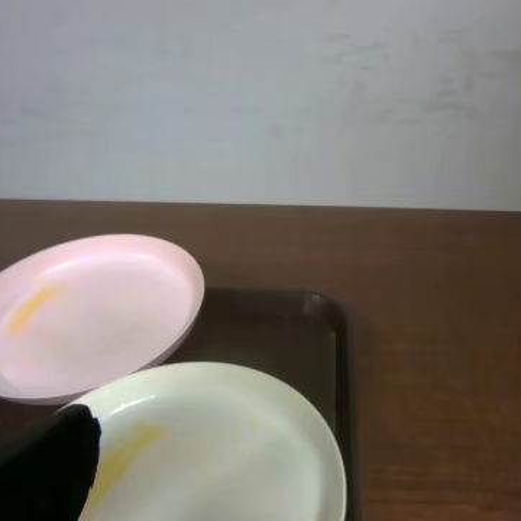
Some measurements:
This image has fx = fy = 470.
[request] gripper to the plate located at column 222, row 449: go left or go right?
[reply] Left
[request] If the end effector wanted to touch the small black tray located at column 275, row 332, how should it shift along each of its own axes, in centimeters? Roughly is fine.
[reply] 4 centimeters to the left, 14 centimeters down, 25 centimeters forward
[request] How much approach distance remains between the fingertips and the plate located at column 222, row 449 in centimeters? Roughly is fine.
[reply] Approx. 14 centimeters
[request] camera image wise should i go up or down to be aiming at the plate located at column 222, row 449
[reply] Down
